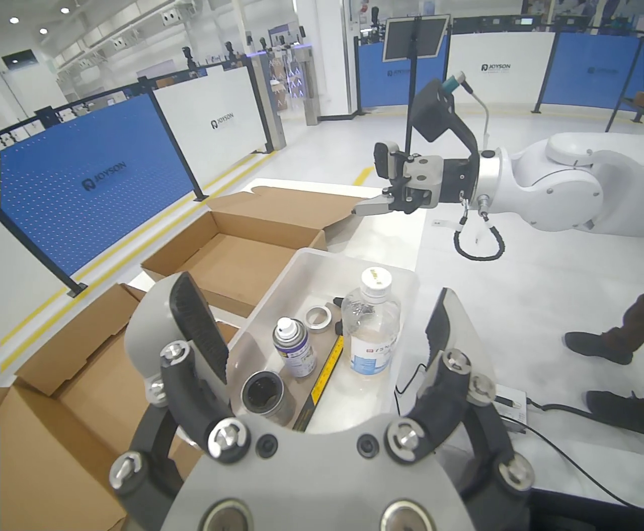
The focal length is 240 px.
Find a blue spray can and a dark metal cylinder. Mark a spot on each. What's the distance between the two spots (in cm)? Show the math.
Blue spray can: at (296, 346), depth ≈ 28.6 cm
Dark metal cylinder: at (264, 395), depth ≈ 28.3 cm
Gap across the image ≈ 6.9 cm
Depth gap = 28.6 - 28.3 = 0.3 cm
Total distance = √(gap across the image² + depth gap²) = √(6.9² + 0.3²) = 6.9 cm
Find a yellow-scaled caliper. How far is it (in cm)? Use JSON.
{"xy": [327, 371], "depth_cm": 34.4}
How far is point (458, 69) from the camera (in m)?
3.319
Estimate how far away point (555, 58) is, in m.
2.690
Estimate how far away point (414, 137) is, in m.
3.099
